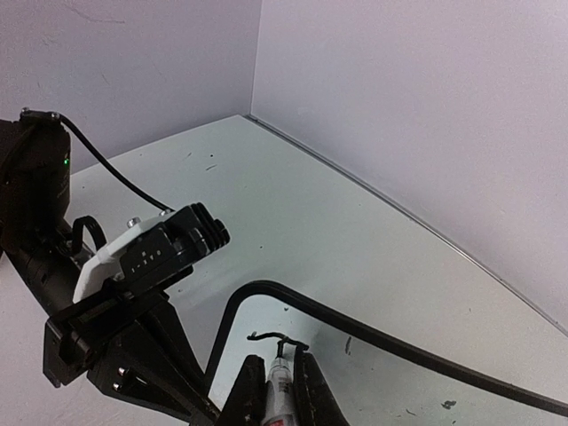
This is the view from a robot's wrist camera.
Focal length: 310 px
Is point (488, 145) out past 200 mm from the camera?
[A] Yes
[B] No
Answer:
[A]
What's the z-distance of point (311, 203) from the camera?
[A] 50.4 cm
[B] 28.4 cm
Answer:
[A]
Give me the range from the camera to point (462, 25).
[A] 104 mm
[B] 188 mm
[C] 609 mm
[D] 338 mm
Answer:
[D]
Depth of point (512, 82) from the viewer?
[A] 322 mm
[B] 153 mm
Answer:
[A]
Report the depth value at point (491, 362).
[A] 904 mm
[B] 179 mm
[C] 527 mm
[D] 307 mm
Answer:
[D]
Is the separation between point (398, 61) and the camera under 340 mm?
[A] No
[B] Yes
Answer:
[A]
